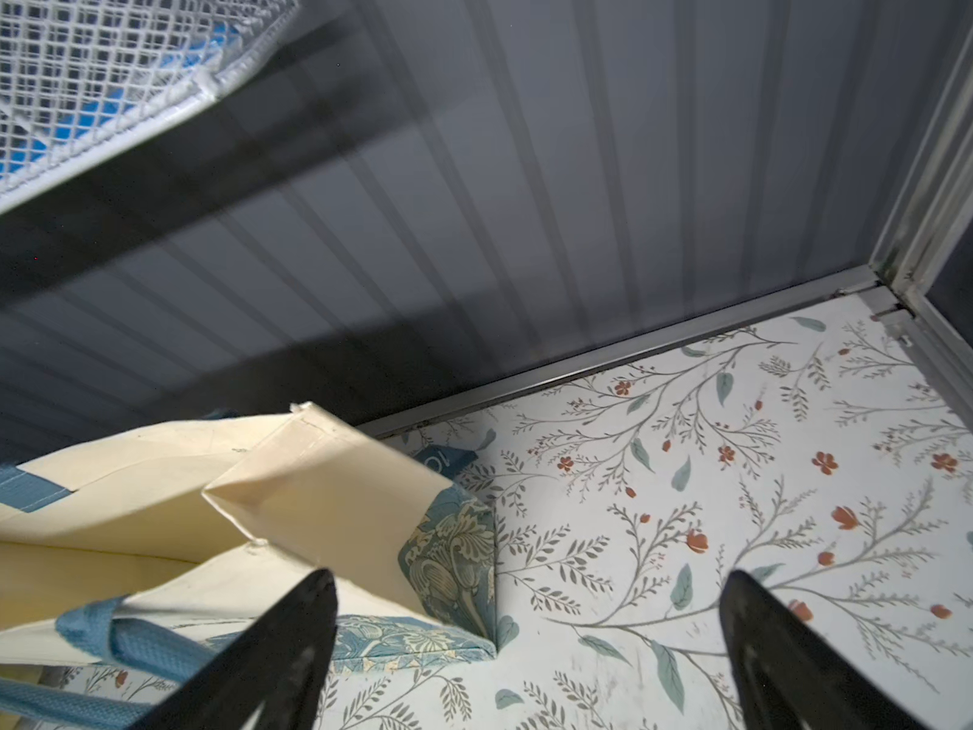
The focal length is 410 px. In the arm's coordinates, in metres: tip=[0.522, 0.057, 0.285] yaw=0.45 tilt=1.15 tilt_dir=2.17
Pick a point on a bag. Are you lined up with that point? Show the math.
Bag: pixel (118, 528)
Spot straight below the gripper: (647, 666)
Gap right in the picture ~ -0.394 m
Gap up in the picture ~ 0.080 m
Picture right, in the arm's axes = (cos(yaw), sin(yaw)) = (cos(0.45), sin(0.45)) = (0.900, 0.435)
Picture up, in the arm's axes = (-sin(yaw), cos(yaw)) = (-0.435, 0.900)
Move = gap right * picture right + gap up * picture up = -0.394 * (0.900, 0.435) + 0.080 * (-0.435, 0.900) = (-0.389, -0.099) m
New position = tip + move = (0.522, 0.057) + (-0.389, -0.099) = (0.133, -0.042) m
Distance to move = sqrt((-0.389)**2 + (-0.099)**2) = 0.401 m
Lined up (within 0.02 m)? 0.401 >= 0.02, so no
